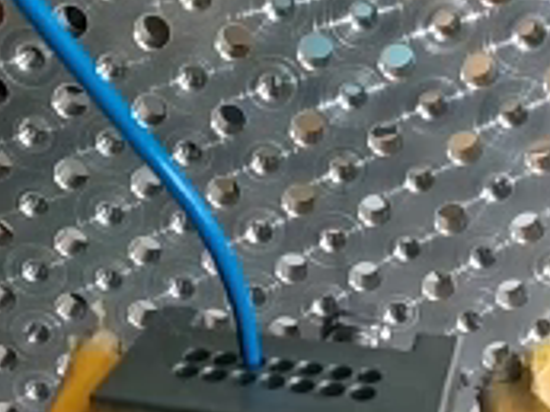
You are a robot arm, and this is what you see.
Prompt: Tell me the distance from the viewpoint to the point at column 388, row 308. (Unit: centimeters) Leave out the unit.
Response: 26.5

Prompt: Tell me the distance from the viewpoint to the point at column 270, row 103. (Unit: centimeters) Leave out the unit.
Response: 24.3

Prompt: Tell me the distance from the viewpoint to the point at column 257, row 161. (Unit: centimeters) Leave out the unit.
Response: 25.3

Prompt: Tell me the distance from the viewpoint to the point at column 452, row 49. (Unit: centimeters) Leave out the unit.
Response: 23.4

Prompt: Tell me the distance from the viewpoint to the point at column 430, row 158. (Unit: centimeters) Leave out the unit.
Response: 24.6

Prompt: Tell me the distance from the viewpoint to the point at column 474, row 273. (Unit: centimeters) Leave out the unit.
Response: 25.8

Prompt: Compute the depth of the point at column 17, row 206 in camera coordinates. (Unit: centimeters) Leave out the unit.
Response: 26.0

Prompt: Please estimate how far the point at column 388, row 308 lies from the point at column 257, row 161. (Unit: centimeters) Leave out the unit.
Response: 5.6

